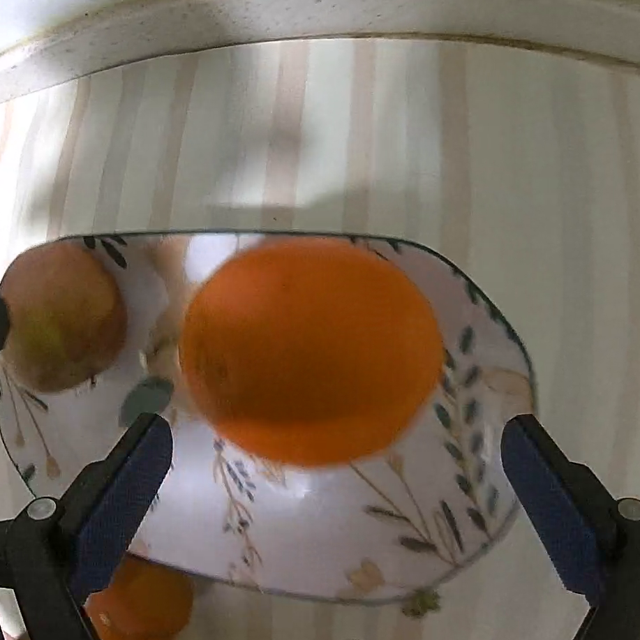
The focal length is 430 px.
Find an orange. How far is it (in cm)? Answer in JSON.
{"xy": [310, 348], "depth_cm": 11.0}
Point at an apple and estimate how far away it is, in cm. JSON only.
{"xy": [66, 327], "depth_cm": 14.6}
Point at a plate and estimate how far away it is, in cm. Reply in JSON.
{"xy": [310, 537], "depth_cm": 17.6}
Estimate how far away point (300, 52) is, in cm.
19.8
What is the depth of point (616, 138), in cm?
17.3
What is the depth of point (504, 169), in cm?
18.2
